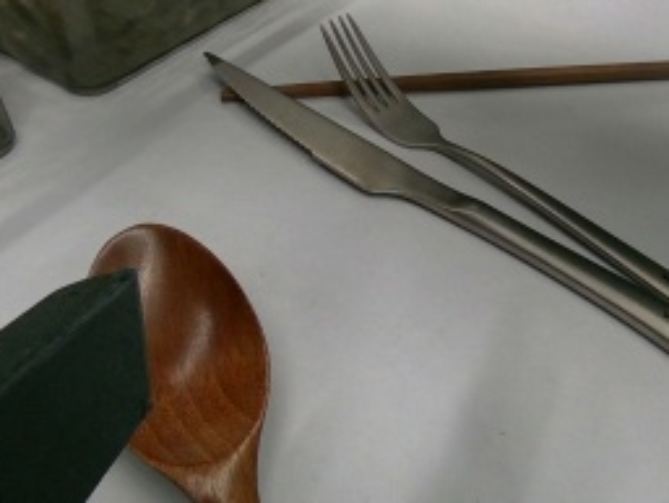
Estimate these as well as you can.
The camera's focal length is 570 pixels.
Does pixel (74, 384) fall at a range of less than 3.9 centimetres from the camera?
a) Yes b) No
b) No

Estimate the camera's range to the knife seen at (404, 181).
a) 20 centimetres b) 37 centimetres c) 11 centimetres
a) 20 centimetres

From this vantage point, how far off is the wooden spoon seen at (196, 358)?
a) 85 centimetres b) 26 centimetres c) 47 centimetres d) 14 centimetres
d) 14 centimetres

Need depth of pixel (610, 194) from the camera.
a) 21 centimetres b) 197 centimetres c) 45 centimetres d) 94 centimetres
a) 21 centimetres

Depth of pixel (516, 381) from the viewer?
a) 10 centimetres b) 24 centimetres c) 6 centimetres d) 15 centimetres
d) 15 centimetres

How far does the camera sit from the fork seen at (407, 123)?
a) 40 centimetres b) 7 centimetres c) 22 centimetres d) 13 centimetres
c) 22 centimetres

